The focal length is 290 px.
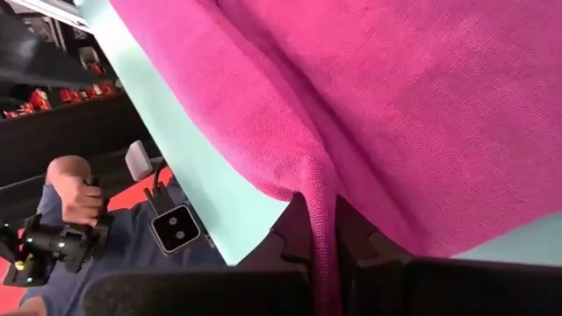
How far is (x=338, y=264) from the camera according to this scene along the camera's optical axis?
7.2 cm

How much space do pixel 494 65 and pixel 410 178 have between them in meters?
0.047

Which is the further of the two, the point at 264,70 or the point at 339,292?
the point at 264,70

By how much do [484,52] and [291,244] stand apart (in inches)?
3.23

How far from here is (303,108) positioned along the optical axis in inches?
4.60

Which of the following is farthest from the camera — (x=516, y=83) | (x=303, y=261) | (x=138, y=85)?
(x=138, y=85)

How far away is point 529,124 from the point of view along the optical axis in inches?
3.35

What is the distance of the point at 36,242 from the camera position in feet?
1.344

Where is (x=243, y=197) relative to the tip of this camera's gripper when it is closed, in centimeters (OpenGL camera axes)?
(-4.5, -1.5, -14.4)

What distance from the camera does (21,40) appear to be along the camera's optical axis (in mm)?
181

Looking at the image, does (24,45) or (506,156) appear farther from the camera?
(24,45)

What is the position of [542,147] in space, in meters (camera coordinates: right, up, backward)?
(0.079, 0.004, -0.085)

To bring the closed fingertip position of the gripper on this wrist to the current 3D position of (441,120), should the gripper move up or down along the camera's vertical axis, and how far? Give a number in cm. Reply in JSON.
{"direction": "up", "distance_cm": 3.2}

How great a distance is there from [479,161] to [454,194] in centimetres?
1.5

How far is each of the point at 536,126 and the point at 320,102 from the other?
7.6 centimetres

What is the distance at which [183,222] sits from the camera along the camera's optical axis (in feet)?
1.264

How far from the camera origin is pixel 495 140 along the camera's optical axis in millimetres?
91

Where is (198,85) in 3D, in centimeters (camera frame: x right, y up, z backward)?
(-4.0, 3.5, -13.5)

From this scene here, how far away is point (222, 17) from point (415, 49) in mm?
93

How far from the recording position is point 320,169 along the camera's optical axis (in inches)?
3.82

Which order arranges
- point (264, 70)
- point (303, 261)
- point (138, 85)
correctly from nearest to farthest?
point (303, 261)
point (264, 70)
point (138, 85)

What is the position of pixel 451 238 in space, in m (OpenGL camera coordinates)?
(0.066, -0.031, -0.110)

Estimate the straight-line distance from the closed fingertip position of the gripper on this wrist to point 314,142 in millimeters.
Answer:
25

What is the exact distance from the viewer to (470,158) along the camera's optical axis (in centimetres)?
9.7

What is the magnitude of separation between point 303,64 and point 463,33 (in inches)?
2.50

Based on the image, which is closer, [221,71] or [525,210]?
[525,210]

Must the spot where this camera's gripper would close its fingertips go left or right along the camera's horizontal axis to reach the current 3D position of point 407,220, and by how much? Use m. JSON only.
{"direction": "right", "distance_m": 0.042}
